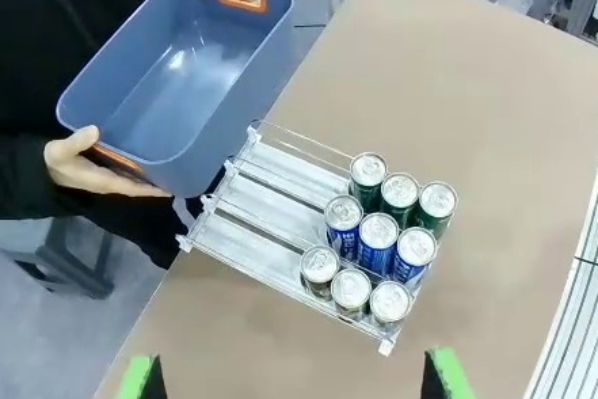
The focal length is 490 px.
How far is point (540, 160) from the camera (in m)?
0.79
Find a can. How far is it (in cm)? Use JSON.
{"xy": [379, 231], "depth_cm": 62.3}
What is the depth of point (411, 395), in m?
0.67
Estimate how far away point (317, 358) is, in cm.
70.6
